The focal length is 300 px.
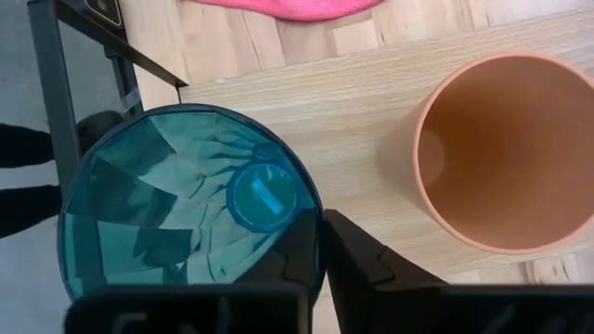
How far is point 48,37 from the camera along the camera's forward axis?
0.392 ft

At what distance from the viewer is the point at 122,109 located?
29.9 centimetres

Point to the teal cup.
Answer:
(177,218)

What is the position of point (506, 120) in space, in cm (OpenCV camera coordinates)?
(11.9, -2.8, 16.9)

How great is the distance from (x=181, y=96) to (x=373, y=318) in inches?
9.60

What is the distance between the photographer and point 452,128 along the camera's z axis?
0.731 ft

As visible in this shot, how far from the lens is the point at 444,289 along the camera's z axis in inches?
1.55

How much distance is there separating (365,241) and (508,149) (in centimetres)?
14.8

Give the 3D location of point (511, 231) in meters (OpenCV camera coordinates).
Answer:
(0.104, 0.030, 0.144)

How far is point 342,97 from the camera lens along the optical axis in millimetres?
249

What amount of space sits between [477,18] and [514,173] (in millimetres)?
191

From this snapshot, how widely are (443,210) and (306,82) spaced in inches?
5.63

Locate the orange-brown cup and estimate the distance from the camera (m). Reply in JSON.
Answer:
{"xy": [501, 153], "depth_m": 0.183}

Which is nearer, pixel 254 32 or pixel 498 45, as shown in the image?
pixel 498 45

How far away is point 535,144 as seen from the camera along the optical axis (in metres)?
0.157

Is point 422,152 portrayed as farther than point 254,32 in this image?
No

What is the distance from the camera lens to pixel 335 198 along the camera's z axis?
0.840 feet

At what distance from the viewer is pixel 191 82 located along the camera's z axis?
0.296m

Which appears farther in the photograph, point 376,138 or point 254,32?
point 254,32
